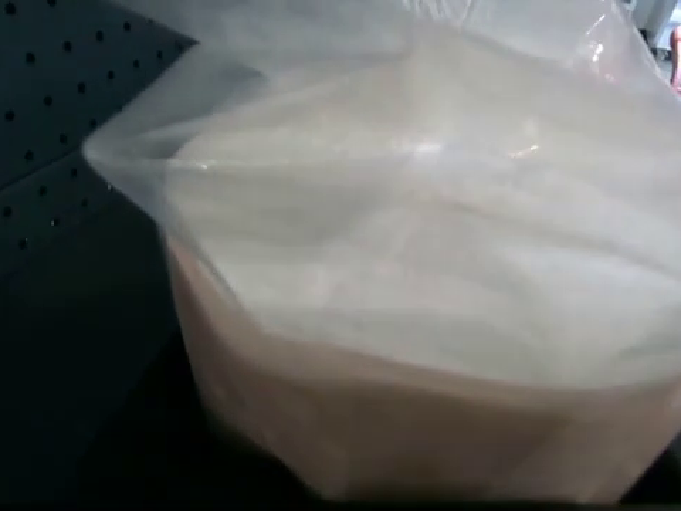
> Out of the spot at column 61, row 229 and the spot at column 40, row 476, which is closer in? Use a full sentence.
Out of the spot at column 61, row 229 and the spot at column 40, row 476, closest to the camera is the spot at column 40, row 476.
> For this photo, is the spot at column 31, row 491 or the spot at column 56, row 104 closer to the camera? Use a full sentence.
Of the spot at column 31, row 491 and the spot at column 56, row 104, the one in front from the camera's view is the spot at column 31, row 491.
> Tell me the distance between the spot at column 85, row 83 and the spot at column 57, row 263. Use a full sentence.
Measured point to point, the spot at column 85, row 83 and the spot at column 57, row 263 are 118 mm apart.
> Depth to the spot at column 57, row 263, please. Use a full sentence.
The range from the camera to the spot at column 57, row 263 is 314 mm.
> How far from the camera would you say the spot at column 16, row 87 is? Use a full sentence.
The distance from the camera to the spot at column 16, row 87 is 276 mm.
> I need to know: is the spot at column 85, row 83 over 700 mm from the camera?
No
